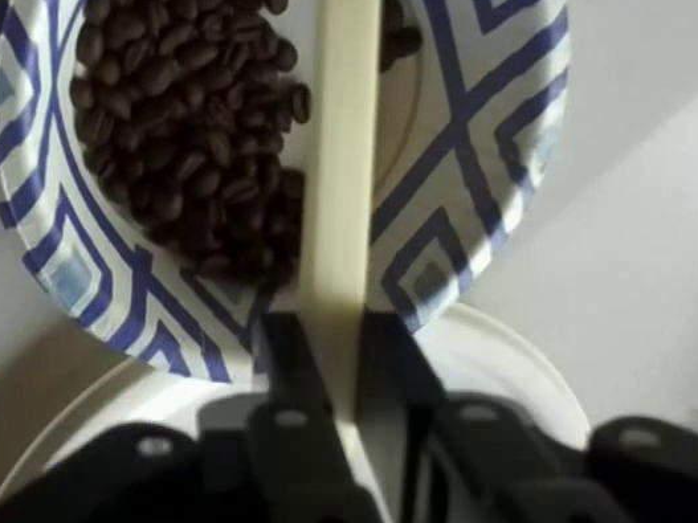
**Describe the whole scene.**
A patterned paper bowl or plate holding dark brown coffee beans sits on a pale surface, with a plain white round dish partly visible below it. A long cream-colored utensil or stick is held between the black jaws of a gripper and extends over the beans. The gripper's dark parts fill the bottom of the view.

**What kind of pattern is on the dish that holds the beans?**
It has a geometric pattern of blue lines and nested diamond shapes on white.

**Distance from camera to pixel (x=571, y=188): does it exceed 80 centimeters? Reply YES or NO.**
NO

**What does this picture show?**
A black gripper holds a long cream-colored utensil or stick over a patterned dish of coffee beans, with a plain white dish below.

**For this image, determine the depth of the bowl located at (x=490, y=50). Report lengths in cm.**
26.7

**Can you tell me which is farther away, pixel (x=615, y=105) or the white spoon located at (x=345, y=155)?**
pixel (x=615, y=105)

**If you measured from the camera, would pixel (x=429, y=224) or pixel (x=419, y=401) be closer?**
pixel (x=419, y=401)

